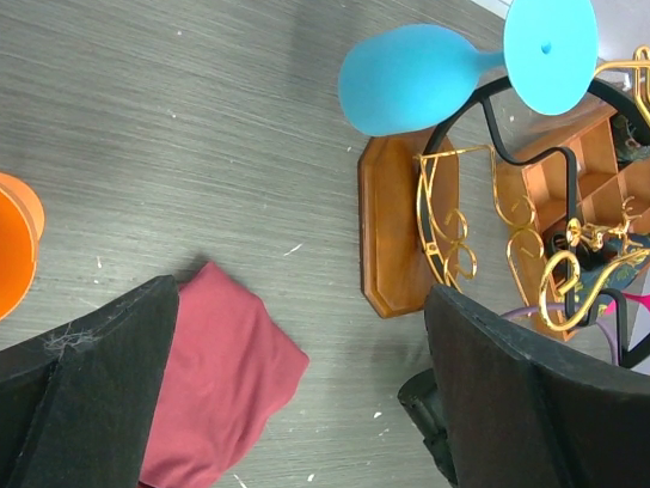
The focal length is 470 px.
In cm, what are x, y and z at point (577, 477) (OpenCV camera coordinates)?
(3.7, 3.4, 7.0)

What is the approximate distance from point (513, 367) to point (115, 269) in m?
0.39

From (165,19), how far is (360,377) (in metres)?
0.43

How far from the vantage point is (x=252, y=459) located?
19.88 inches

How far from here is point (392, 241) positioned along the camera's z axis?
0.53 meters

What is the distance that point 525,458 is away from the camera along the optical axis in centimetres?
8.4

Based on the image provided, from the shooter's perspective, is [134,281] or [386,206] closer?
[134,281]

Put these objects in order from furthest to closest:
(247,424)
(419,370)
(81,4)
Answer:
1. (419,370)
2. (247,424)
3. (81,4)

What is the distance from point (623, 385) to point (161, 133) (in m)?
0.41

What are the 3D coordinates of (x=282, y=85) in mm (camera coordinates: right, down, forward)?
(-42, -156, 457)

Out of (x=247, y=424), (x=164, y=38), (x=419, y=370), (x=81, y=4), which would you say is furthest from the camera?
(x=419, y=370)

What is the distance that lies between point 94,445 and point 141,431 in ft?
0.09

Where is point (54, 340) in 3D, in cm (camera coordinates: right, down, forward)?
(-5.3, 1.9, 9.0)

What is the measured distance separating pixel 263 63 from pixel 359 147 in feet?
0.44

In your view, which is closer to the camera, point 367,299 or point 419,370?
point 367,299

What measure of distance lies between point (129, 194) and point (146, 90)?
9.2cm

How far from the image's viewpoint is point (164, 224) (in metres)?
0.42

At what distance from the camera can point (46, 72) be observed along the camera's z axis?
360 millimetres

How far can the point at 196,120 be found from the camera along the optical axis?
422mm

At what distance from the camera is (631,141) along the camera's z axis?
0.63 metres

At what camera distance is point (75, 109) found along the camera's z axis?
37.4 cm

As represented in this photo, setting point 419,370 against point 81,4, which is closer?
point 81,4

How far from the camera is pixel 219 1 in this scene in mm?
415
